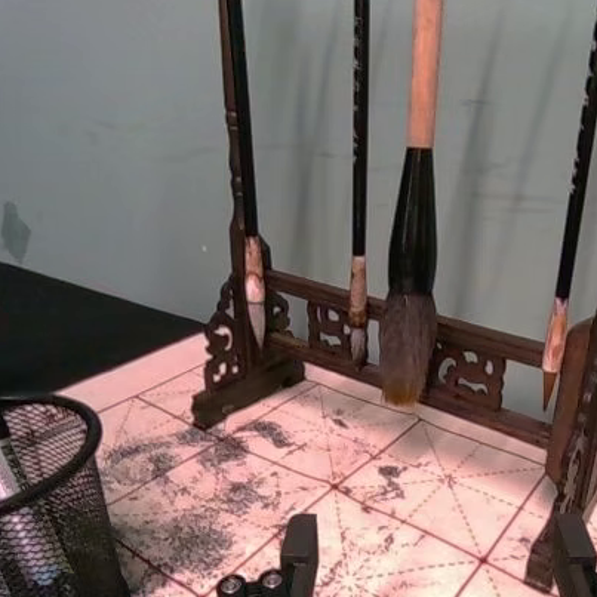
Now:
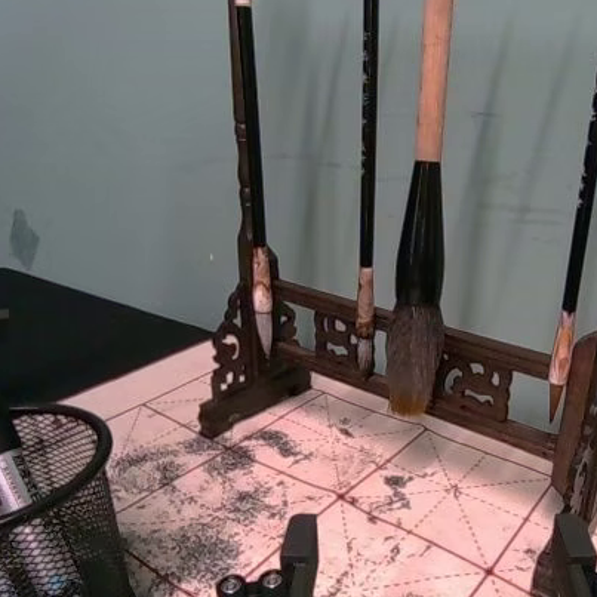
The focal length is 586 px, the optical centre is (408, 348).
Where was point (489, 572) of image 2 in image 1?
[483, 561]
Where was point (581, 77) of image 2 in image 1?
[574, 63]
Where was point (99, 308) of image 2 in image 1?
[92, 301]
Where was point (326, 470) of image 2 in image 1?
[320, 460]
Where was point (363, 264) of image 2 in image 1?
[356, 252]
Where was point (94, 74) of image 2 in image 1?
[83, 64]
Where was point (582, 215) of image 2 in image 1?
[575, 201]
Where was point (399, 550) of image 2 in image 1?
[393, 539]
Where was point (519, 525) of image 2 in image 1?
[513, 514]
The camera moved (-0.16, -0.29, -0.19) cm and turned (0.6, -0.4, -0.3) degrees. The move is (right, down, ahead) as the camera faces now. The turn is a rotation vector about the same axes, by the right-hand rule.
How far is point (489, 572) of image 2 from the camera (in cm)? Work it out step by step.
Same point in image 1: (483, 561)
Lens distortion: small
With the camera's turn undone = (483, 561) rotated by (-0.6, 0.4, 0.3) degrees = (486, 569)
Parallax in x = 486 - 489 = -3 px, too small to triangulate
Estimated depth ~ 30.6 cm
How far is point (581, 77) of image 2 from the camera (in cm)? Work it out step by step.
Same point in image 1: (574, 63)
Lens distortion: small
With the camera's turn undone = (574, 63) rotated by (-0.6, 0.4, 0.3) degrees = (579, 71)
Parallax in y = 71 - 77 = -6 px, too small to triangulate
Estimated depth ~ 35.5 cm
